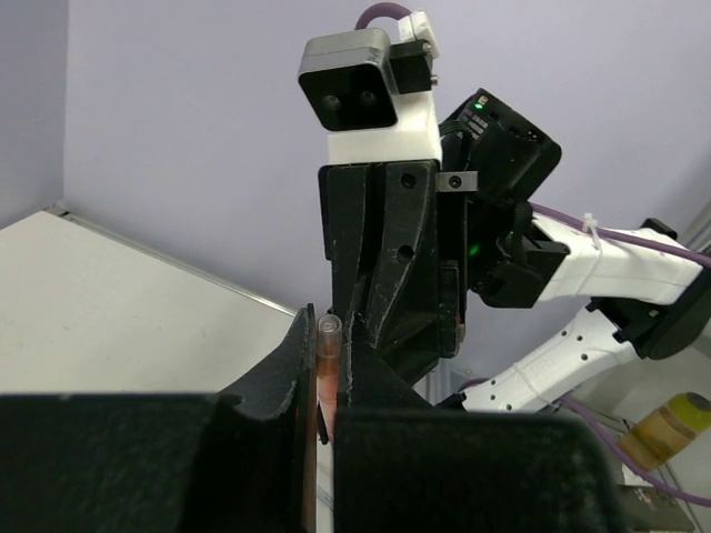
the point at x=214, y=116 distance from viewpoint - 70 centimetres.
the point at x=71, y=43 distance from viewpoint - 68 centimetres.
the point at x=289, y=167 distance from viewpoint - 72 centimetres.
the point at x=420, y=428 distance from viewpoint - 3 centimetres.
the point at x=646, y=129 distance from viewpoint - 62 centimetres.
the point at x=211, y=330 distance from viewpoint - 69 centimetres.
